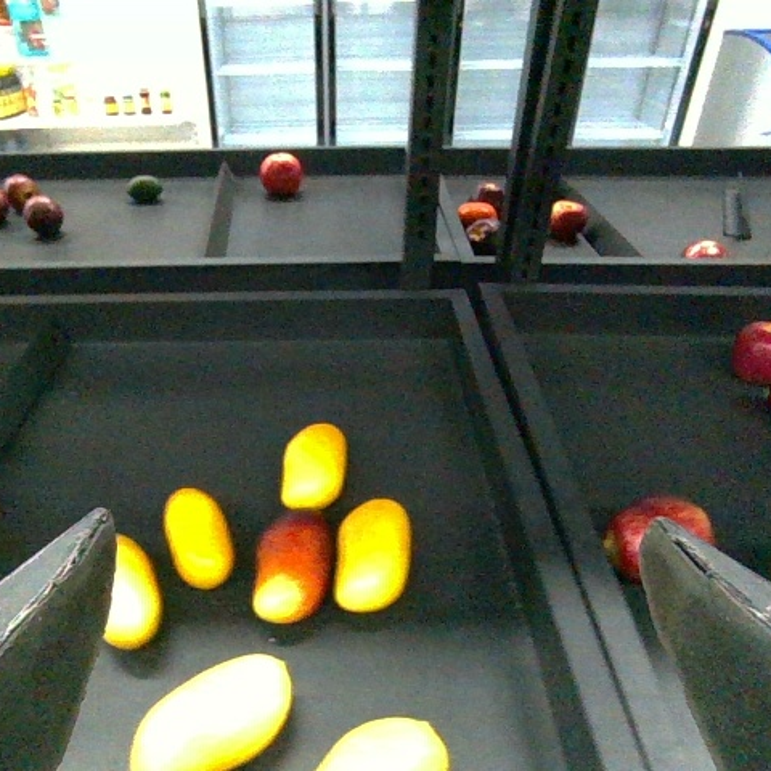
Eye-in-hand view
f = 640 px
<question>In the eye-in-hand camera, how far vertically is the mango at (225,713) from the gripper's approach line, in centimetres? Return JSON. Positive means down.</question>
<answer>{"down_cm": 34.6}</answer>
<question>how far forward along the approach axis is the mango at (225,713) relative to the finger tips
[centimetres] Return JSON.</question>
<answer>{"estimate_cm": 19.6}</answer>
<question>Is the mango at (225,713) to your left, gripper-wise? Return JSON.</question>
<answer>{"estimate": true}</answer>
